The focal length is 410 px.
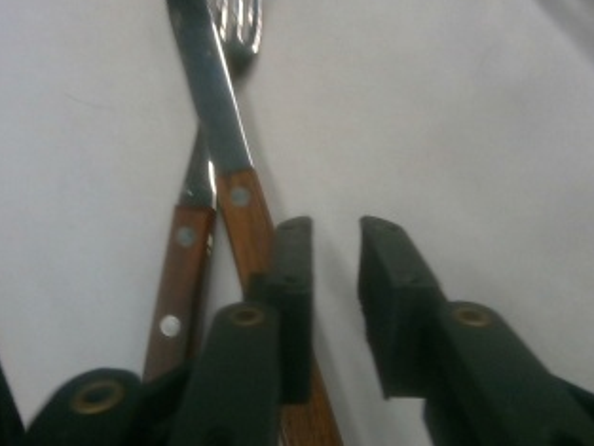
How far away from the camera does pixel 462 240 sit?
128 mm

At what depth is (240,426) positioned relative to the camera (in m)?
0.048

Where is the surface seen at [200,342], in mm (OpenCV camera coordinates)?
(-27, 33, 114)

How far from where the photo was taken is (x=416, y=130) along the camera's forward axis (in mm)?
138

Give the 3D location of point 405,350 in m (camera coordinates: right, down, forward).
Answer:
(0.020, 0.023, 0.076)

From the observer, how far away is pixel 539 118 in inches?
5.31

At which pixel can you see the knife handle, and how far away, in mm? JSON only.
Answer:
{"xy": [249, 223], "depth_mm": 118}

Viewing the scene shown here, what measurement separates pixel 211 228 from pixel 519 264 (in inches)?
3.81

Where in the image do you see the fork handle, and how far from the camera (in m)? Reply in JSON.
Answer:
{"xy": [181, 270], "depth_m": 0.129}

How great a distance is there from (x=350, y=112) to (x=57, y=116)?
107mm

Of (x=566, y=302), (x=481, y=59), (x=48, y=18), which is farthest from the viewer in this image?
(x=48, y=18)

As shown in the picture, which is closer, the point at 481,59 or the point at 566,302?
the point at 566,302

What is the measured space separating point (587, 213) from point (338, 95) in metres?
0.088

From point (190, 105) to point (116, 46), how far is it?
4.0 centimetres

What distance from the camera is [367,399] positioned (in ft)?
0.396

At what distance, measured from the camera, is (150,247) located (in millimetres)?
137

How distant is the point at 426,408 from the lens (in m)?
0.074

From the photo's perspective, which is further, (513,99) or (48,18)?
(48,18)

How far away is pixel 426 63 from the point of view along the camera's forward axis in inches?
5.63
